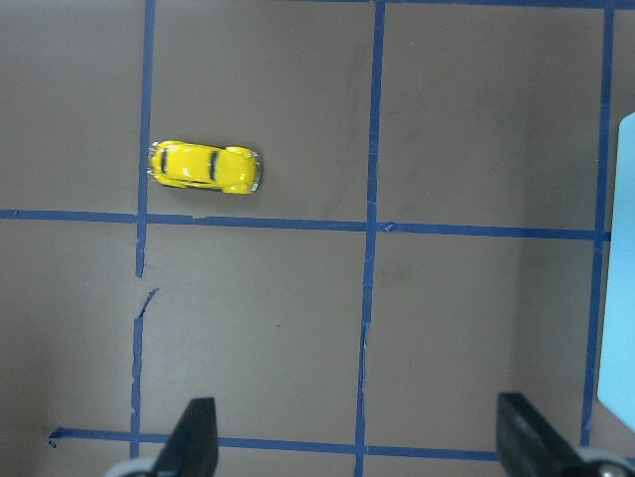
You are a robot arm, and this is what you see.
Q1. Is the car seen at x=180, y=164 still farther away than 200 mm along the line the tool tip is pointing?
(a) No
(b) Yes
A1. b

Q2. If I want the jaws centered on the car seen at x=180, y=164 vertically in the wrist view, how far up or down do I go?
(a) up by 104 mm
(b) down by 104 mm
A2. a

Q3. What lateral offset do the fingertips have to make up to be aligned with the car seen at x=180, y=164?
(a) left by 152 mm
(b) right by 152 mm
A3. a

